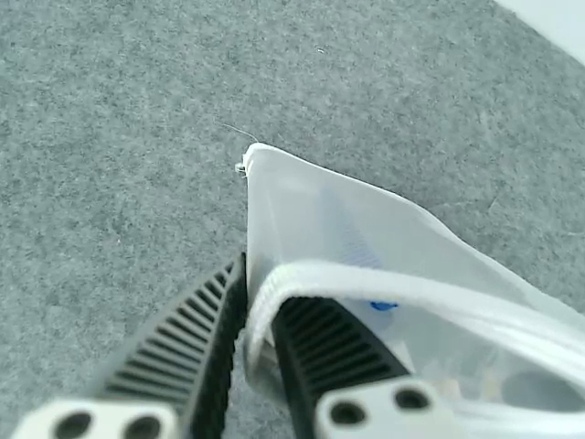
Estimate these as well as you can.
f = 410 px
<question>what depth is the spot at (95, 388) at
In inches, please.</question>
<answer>Estimated at 3.1 inches.</answer>
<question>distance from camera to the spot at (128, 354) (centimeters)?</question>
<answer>Its depth is about 8.7 centimeters.</answer>
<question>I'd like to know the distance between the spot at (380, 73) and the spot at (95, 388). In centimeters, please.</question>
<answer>Roughly 28.3 centimeters in a straight line.</answer>
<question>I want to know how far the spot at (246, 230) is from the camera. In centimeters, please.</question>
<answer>Roughly 26.9 centimeters from the viewpoint.</answer>
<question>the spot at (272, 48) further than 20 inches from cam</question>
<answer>no</answer>
